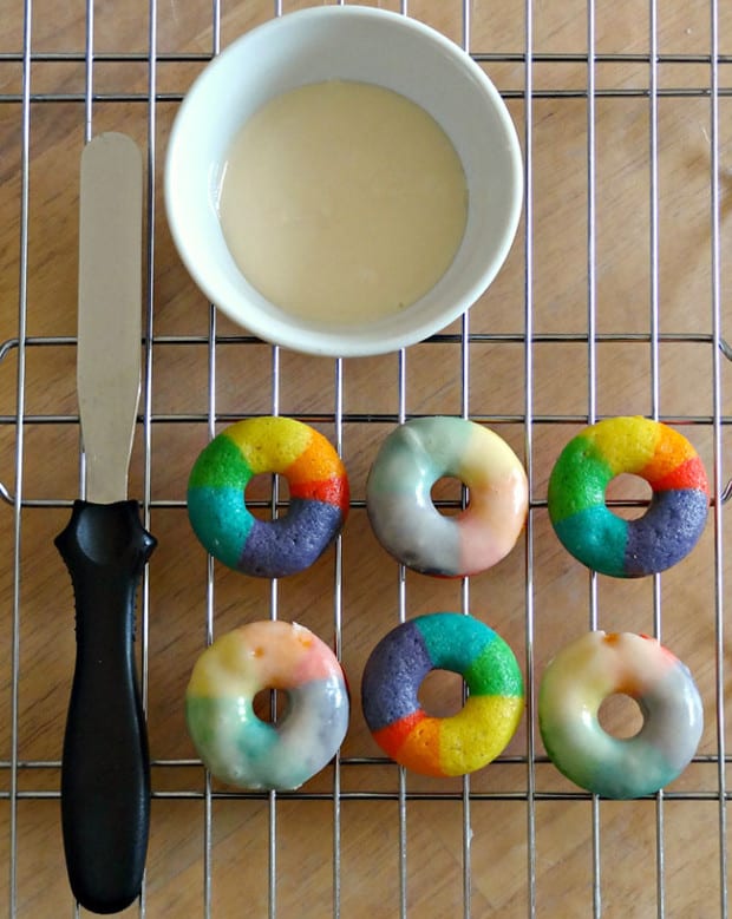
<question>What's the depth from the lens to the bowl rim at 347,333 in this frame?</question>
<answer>47.0 centimeters.</answer>
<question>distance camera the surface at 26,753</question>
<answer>49.6 centimeters.</answer>
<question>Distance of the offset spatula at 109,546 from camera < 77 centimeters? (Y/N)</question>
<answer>Y.</answer>
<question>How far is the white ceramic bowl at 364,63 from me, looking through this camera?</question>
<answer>47.8 centimeters.</answer>
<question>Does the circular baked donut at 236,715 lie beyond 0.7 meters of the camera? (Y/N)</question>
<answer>N.</answer>
